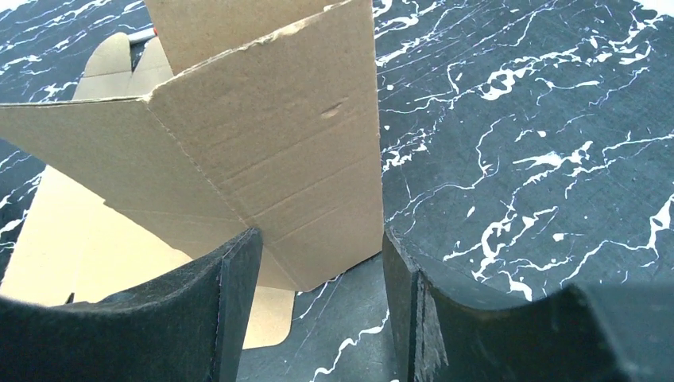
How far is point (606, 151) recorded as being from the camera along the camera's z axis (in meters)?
0.26

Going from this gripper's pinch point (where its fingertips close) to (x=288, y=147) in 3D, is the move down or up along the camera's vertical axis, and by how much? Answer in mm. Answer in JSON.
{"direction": "up", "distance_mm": 35}

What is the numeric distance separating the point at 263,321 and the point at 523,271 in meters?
0.18

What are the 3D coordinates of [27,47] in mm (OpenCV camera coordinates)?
(-405, -192, 445)

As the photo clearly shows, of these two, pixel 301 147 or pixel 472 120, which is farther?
pixel 472 120

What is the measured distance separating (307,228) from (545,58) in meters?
0.29

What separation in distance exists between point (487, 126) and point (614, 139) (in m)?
0.10

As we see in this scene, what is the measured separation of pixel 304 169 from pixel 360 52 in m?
0.05

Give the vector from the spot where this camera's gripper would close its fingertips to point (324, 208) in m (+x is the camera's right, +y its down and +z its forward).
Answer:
(0.001, -0.011, 0.021)

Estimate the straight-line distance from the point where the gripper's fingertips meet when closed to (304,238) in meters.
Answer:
0.04

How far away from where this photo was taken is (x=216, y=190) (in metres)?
0.13

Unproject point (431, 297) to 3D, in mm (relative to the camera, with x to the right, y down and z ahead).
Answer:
(21, 23, 78)

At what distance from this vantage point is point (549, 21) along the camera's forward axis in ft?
1.12

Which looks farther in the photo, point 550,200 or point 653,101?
point 653,101

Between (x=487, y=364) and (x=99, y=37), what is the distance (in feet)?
1.81

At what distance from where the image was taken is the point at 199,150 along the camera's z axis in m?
0.11

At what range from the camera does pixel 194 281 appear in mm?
85

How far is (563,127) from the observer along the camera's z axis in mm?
278

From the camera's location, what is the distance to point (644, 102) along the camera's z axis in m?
0.28

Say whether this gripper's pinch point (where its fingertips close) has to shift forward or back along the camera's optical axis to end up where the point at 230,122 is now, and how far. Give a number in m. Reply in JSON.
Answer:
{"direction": "back", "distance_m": 0.039}

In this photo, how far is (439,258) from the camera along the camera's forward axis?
0.785 ft

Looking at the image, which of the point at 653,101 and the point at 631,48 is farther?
the point at 631,48

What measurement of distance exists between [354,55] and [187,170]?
0.234 feet

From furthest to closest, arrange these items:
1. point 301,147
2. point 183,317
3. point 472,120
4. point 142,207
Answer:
point 472,120
point 142,207
point 301,147
point 183,317

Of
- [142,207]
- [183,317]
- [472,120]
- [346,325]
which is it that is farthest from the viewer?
[472,120]

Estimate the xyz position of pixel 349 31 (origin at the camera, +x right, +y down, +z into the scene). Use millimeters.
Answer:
(3, -48, 102)
